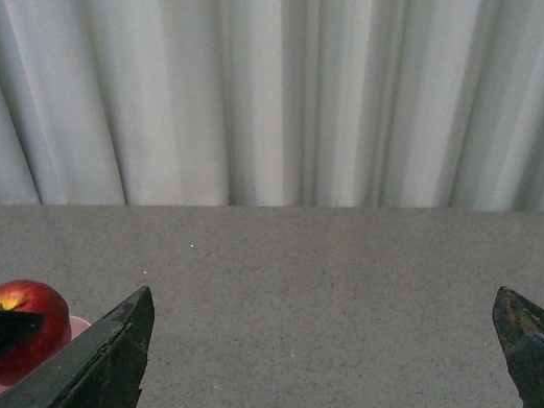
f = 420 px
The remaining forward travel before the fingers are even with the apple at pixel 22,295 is 15.3 centimetres.
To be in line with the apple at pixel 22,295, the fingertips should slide 19.9 centimetres to the left.
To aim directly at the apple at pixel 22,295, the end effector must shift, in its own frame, down.
